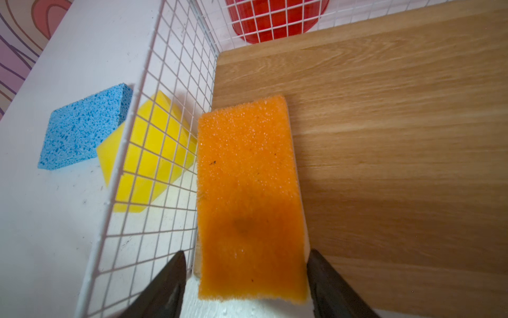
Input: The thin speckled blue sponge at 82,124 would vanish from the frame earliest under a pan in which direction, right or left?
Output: right
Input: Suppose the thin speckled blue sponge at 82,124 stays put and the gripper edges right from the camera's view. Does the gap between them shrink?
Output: no
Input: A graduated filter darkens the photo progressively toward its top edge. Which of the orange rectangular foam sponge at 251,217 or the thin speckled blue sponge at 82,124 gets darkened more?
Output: the thin speckled blue sponge
